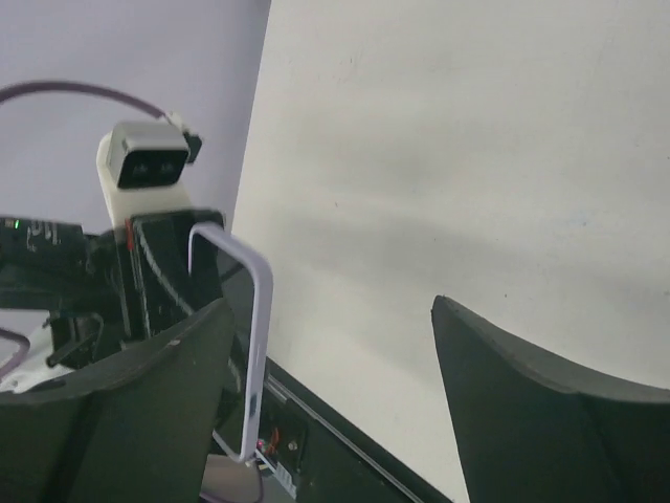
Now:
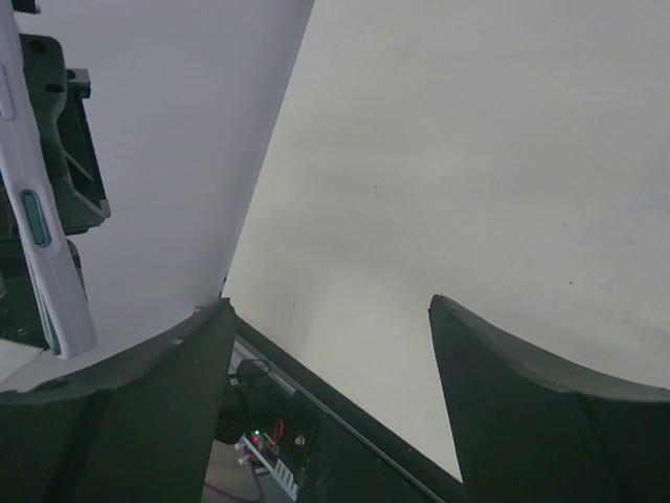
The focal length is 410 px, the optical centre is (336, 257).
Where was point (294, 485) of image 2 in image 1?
[293, 485]
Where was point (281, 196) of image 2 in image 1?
[258, 214]
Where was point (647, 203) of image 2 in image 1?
[566, 218]
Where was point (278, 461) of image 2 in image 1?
[278, 463]
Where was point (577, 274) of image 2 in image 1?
[510, 287]
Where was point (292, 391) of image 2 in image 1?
[284, 399]
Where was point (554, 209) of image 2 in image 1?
[488, 224]
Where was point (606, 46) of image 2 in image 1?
[524, 59]
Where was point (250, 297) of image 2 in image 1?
hidden
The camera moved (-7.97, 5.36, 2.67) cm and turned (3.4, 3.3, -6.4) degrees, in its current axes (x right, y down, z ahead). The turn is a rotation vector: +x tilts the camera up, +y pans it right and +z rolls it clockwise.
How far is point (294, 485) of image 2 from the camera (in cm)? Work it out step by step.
In image 1: (293, 485)
Lens distortion: small
Corrected for the turn = (293, 485) rotated by (-3.4, -3.3, 6.4) degrees = (239, 512)
Parallax in x = 239 - 294 = -55 px
Pixels from centre = 239 - 336 = -97 px
Depth = (focal length * move right - pixels from centre * move ahead) / parallax = (410 * (-7.97) - (-97) * 2.67) / (-55) = (-3267.7 - (-258.99)) / (-55) = -3008.71 / (-55) = 54.7 cm
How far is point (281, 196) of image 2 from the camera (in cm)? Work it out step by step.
In image 1: (258, 214)
Lens distortion: small
Corrected for the turn = (258, 214) rotated by (-3.4, -3.3, 6.4) degrees = (238, 228)
Parallax in x = 238 - 281 = -43 px
Pixels from centre = 238 - 336 = -98 px
Depth = (focal length * move right - pixels from centre * move ahead) / parallax = (410 * (-7.97) - (-98) * 2.67) / (-43) = (-3267.7 - (-261.66)) / (-43) = -3006.04 / (-43) = 69.9 cm
